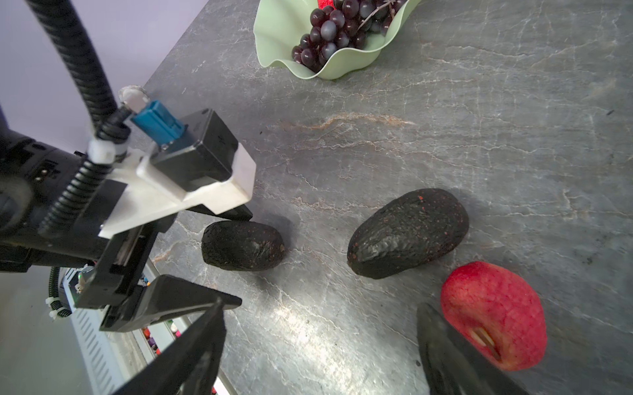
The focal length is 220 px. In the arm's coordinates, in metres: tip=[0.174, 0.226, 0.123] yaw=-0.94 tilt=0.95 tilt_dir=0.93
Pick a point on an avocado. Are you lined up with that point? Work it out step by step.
Avocado: pixel (416, 229)
Going straight down, the gripper lands at: (366, 306)
Error right in the image ≈ 0.048 m
Error up in the image ≈ 0.047 m
Image right, in the arm's axes = (cos(yaw), sin(yaw)) = (cos(-0.94), sin(-0.94)) = (0.590, -0.808)
Image up, in the arm's axes = (-sin(yaw), cos(yaw)) = (0.808, 0.590)
Move = error right × image right + error up × image up = 0.048 × (0.590, -0.808) + 0.047 × (0.808, 0.590) = (0.066, -0.011) m
Target = tip + move = (0.174, 0.226) + (0.066, -0.011) = (0.240, 0.215) m
Length of the move = √(0.066² + (-0.011)²) = 0.067 m
Lined up (within 0.02 m)? 0.067 ≥ 0.02, so no
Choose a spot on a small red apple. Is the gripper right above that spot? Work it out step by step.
Small red apple: pixel (491, 305)
Going straight down, the gripper lands at: (366, 306)
Error right in the image ≈ 0.078 m
Error up in the image ≈ 0.002 m
Image right, in the arm's axes = (cos(yaw), sin(yaw)) = (cos(-0.94), sin(-0.94)) = (0.590, -0.808)
Image up, in the arm's axes = (-sin(yaw), cos(yaw)) = (0.808, 0.590)
Move = error right × image right + error up × image up = 0.078 × (0.590, -0.808) + 0.002 × (0.808, 0.590) = (0.048, -0.062) m
Target = tip + move = (0.174, 0.226) + (0.048, -0.062) = (0.222, 0.164) m
Length of the move = √(0.048² + (-0.062)²) = 0.078 m
Lined up (within 0.02 m)? 0.078 ≥ 0.02, so no
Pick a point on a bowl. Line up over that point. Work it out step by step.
Bowl: pixel (282, 19)
Going straight down, the gripper lands at: (366, 306)
Error right in the image ≈ -0.080 m
Error up in the image ≈ 0.348 m
Image right, in the arm's axes = (cos(yaw), sin(yaw)) = (cos(-0.94), sin(-0.94)) = (0.590, -0.808)
Image up, in the arm's axes = (-sin(yaw), cos(yaw)) = (0.808, 0.590)
Move = error right × image right + error up × image up = -0.080 × (0.590, -0.808) + 0.348 × (0.808, 0.590) = (0.234, 0.270) m
Target = tip + move = (0.174, 0.226) + (0.234, 0.270) = (0.408, 0.496) m
Length of the move = √(0.234² + 0.270²) = 0.357 m
Already lined up (within 0.02 m)? 0.357 ≥ 0.02, so no
